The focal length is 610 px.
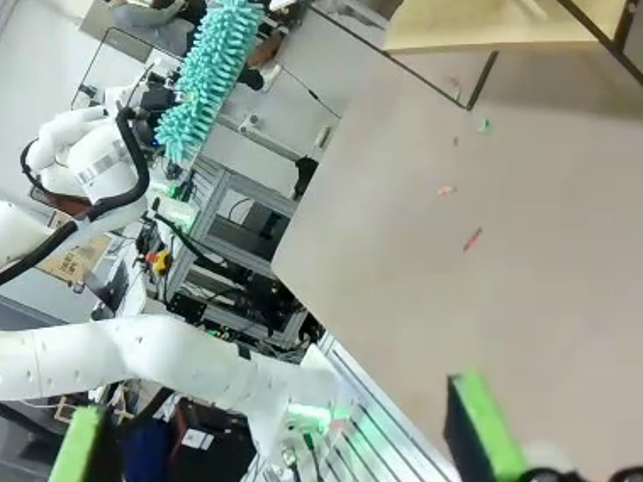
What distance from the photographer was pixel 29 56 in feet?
16.55

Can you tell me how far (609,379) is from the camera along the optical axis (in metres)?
0.48

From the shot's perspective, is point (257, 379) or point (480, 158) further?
point (257, 379)

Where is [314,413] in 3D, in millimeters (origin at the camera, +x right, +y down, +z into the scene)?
(-8, 296, 1025)

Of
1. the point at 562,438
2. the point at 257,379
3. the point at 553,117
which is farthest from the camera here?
the point at 257,379

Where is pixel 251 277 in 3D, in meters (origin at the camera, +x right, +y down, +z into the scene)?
(-0.307, 0.163, 2.705)

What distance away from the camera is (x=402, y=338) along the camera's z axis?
2.489 feet

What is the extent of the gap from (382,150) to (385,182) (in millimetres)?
74

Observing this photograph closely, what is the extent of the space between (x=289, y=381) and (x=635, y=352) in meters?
0.67

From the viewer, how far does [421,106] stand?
0.95 meters

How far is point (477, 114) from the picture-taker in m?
0.81

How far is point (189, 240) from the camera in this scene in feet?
7.64

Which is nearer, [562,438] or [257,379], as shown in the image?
[562,438]

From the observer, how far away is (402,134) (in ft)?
3.17

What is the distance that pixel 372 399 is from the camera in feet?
3.23

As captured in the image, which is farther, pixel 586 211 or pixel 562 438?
pixel 586 211

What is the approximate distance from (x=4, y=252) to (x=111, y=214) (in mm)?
201

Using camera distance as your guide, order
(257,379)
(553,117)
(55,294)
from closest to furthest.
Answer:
(553,117)
(257,379)
(55,294)

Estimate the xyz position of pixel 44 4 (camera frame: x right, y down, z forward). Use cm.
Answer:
(-254.3, -220.0, 498.0)

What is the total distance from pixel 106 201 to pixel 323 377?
0.49 metres

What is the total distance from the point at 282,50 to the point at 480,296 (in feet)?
15.59

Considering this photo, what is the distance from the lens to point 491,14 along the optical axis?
0.56 meters

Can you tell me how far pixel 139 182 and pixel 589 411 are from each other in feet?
2.63
